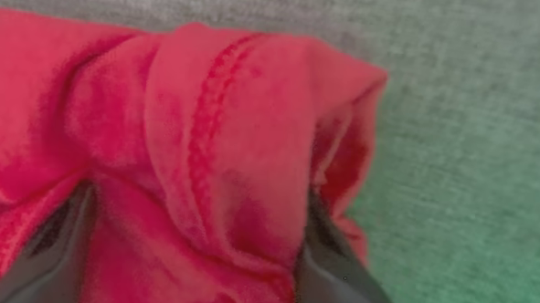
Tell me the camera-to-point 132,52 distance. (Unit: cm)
8.2 centimeters.
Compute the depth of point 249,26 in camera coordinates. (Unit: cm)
8.8 centimeters.
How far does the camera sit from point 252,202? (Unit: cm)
7.9 centimeters.
